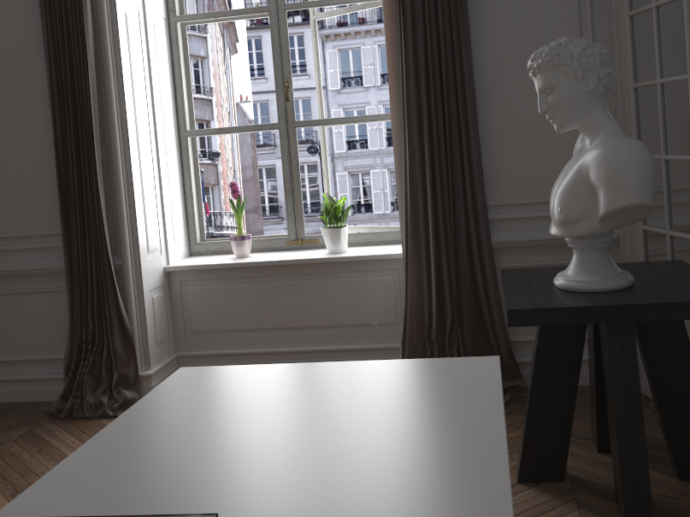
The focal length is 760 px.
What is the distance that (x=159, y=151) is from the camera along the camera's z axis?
4562 millimetres

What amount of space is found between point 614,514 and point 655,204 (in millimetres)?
1416

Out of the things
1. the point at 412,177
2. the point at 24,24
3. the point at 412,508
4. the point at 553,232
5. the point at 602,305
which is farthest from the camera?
the point at 24,24

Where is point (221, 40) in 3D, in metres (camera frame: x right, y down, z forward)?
(-1.24, -2.19, 7.45)

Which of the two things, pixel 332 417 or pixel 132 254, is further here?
pixel 132 254

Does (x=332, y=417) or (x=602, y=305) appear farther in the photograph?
(x=602, y=305)

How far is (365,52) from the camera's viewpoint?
7.38 m

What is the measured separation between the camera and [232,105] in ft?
24.8

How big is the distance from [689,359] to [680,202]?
2.45ft

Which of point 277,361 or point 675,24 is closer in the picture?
point 675,24

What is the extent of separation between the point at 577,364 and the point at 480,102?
1.56m

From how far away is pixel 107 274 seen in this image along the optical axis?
4225 mm

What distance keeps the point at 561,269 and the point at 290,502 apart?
2098mm

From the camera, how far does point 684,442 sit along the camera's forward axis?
2843 millimetres

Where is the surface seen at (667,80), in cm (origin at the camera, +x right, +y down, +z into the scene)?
(137, -75, 312)

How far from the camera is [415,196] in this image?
12.7 feet

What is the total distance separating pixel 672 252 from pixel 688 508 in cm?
111

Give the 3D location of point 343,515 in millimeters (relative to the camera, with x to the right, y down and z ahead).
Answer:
(-2, 413, 1276)

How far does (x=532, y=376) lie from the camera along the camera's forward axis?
2905 millimetres

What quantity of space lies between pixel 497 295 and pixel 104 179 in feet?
7.40

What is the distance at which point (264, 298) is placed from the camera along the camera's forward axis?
459 centimetres

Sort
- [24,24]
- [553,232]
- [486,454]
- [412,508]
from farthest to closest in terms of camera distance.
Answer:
[24,24]
[553,232]
[486,454]
[412,508]

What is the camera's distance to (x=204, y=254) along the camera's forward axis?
496cm
